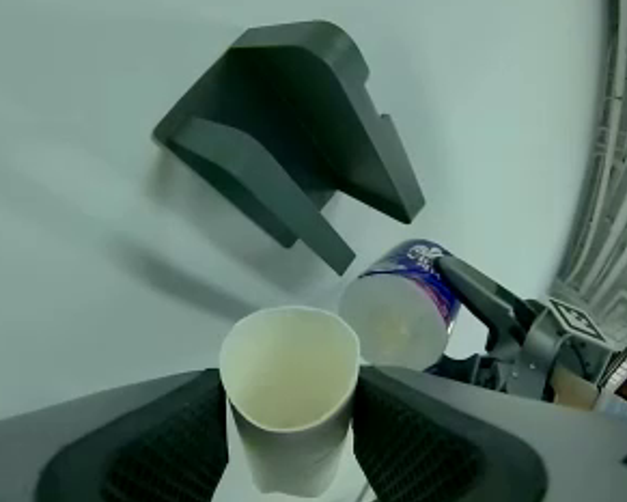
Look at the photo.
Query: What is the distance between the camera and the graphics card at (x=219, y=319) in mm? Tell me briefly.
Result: I don't see the graphics card anywhere in the frame.
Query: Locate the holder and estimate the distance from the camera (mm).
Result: (x=291, y=130), 246 millimeters
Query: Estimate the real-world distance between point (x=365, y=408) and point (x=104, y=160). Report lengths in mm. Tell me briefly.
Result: Straight line: 191 millimeters.
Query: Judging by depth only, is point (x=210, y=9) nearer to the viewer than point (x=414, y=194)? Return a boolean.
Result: true
